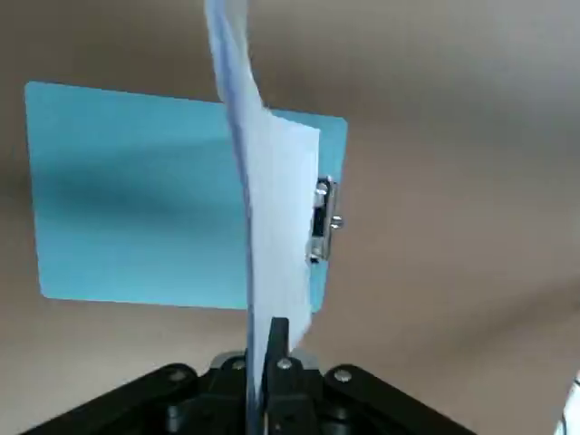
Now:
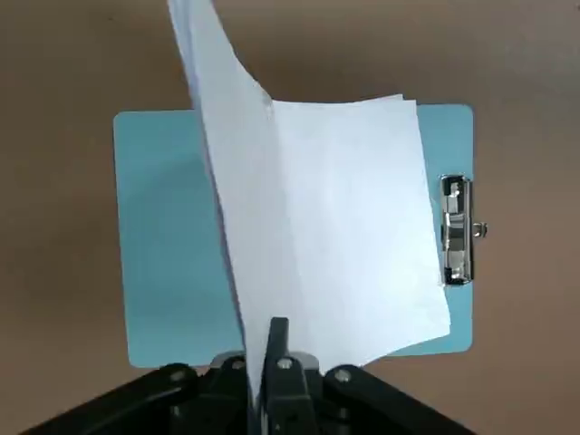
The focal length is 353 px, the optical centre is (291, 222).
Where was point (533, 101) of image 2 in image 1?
[400, 124]
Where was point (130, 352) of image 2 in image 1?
[41, 283]
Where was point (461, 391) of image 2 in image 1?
[307, 339]
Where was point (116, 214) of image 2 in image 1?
[29, 171]
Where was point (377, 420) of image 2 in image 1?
on the gripper
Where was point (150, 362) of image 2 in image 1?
[61, 293]
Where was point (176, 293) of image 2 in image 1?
[82, 242]
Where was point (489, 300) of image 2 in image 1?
[339, 277]
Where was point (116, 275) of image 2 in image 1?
[29, 222]
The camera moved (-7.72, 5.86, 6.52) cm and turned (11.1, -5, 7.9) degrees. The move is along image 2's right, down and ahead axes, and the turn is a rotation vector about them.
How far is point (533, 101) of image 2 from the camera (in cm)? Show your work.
Match in image 1: (400, 124)
Lens distortion: small
Corrected for the turn = (400, 124) rotated by (-11.1, 5, -7.9) degrees = (420, 177)
Disparity in x = 420 − 533 = -113 px
Pixels from centre = 420 − 291 = 129 px
Depth = (focal length × move right − pixels from centre × move ahead) / disparity = (353 × (-7.72) − 129 × 6.52) / (-113) = (-2725.16 − 841.08) / (-113) = -3566.24 / (-113) = 31.6 cm
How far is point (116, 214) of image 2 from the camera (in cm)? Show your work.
Match in image 1: (29, 171)
Lens distortion: small
Corrected for the turn = (29, 171) rotated by (-11.1, 5, -7.9) degrees = (74, 273)
Disparity in y = 273 − 214 = 59 px
Pixels from centre = 273 − 222 = 51 px
Depth = (focal length × move down − pixels from centre × move ahead) / disparity = (353 × 5.86 − 51 × 6.52) / 59 = (2068.58 − 332.52) / 59 = 1736.06 / 59 = 29.4 cm
